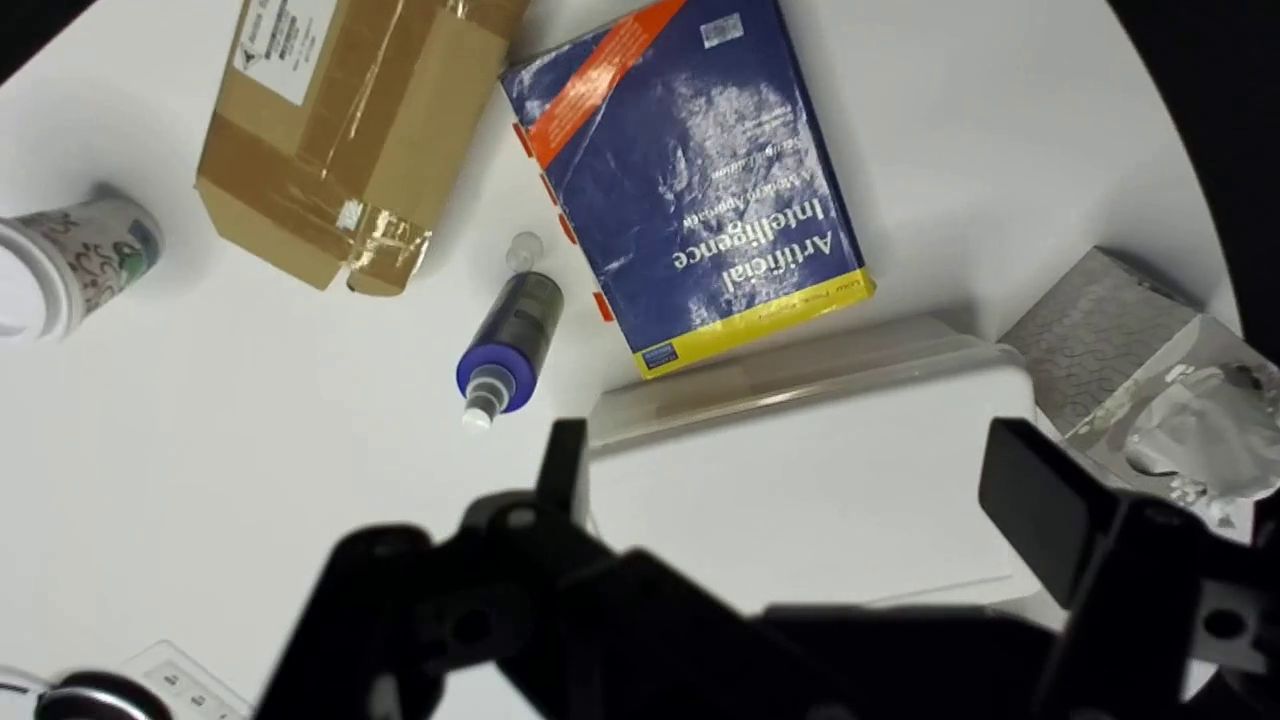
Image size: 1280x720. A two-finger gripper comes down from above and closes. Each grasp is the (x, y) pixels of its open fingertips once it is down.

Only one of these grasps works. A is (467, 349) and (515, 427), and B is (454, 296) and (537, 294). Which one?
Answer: A

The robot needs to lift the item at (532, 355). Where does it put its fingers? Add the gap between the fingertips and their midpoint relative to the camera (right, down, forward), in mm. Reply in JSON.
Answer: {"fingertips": [[447, 371], [532, 405]], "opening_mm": 55, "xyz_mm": [-95, 17, 449]}

